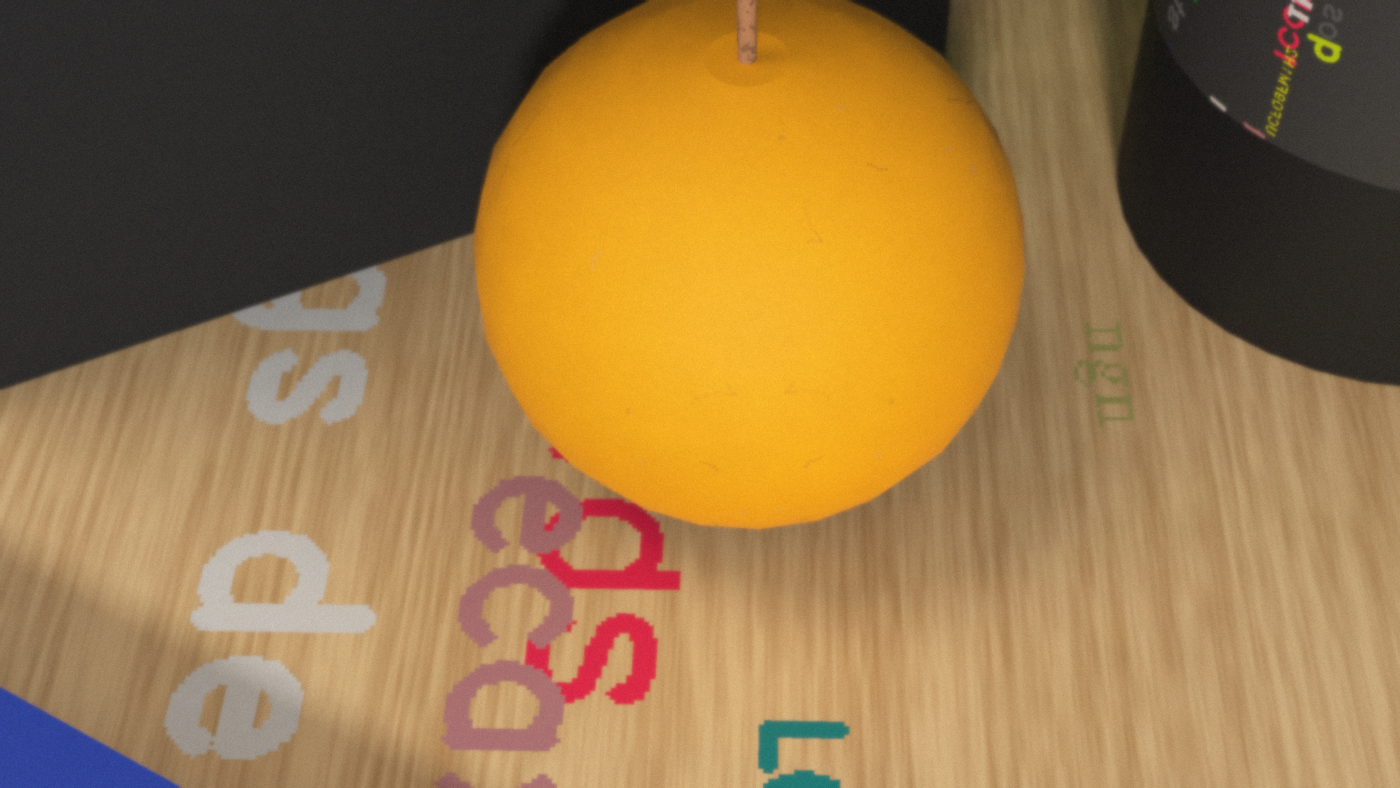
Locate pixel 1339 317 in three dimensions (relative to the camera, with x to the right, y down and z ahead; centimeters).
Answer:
(9.8, -1.2, 29.2)

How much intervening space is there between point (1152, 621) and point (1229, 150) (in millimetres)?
72

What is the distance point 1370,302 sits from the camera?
0.288 meters

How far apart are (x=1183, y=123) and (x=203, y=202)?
0.503ft

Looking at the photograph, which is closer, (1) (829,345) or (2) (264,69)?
(1) (829,345)

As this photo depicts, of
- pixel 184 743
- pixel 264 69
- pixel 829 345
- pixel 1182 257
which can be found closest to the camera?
pixel 829 345

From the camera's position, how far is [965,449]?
29.3 centimetres

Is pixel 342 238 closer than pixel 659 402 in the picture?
No

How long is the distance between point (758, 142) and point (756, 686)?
7.8cm

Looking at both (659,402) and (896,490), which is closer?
(659,402)

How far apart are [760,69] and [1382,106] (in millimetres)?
89

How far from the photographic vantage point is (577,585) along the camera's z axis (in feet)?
0.913

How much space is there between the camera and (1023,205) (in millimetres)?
329

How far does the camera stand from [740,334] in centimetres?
23.5

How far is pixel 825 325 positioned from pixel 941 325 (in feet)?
0.056

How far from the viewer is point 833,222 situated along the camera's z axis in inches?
9.23

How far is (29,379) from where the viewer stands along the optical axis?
0.307 m

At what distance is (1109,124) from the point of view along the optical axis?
0.342 metres

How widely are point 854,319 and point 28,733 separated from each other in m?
0.121

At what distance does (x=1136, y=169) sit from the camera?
0.316m

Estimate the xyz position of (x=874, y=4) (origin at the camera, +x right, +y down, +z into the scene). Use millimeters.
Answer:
(30, -68, 331)

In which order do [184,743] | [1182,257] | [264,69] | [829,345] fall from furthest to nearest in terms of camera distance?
[1182,257], [264,69], [184,743], [829,345]

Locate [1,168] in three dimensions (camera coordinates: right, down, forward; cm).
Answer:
(-10.2, -3.3, 27.7)
